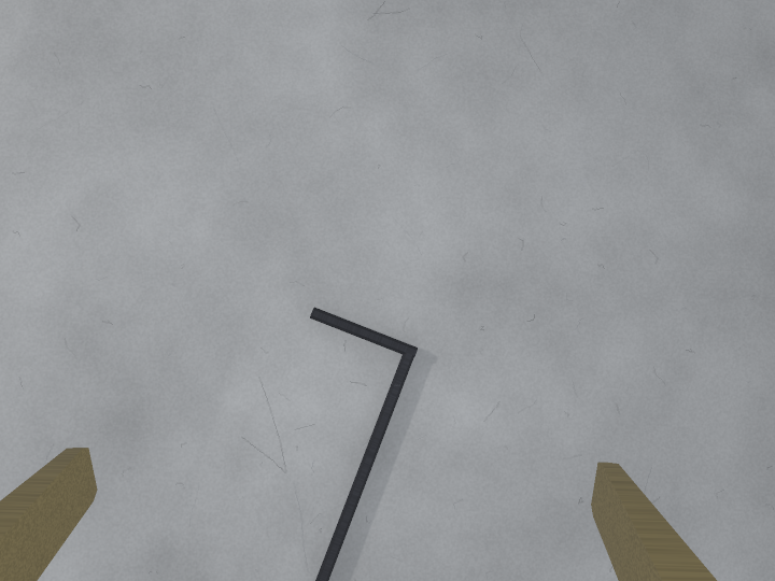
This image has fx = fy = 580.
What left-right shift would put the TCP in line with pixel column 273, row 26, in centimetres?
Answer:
Left by 2.8 centimetres.
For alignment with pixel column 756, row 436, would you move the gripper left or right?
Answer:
Right.
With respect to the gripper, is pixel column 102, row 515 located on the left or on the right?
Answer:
Left.
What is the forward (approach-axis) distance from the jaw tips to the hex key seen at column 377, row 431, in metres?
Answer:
Roughly 0.048 metres.
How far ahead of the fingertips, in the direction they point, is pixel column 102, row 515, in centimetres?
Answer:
Roughly 3.5 centimetres.
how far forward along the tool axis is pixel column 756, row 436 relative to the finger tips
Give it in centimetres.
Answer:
Roughly 5.9 centimetres.
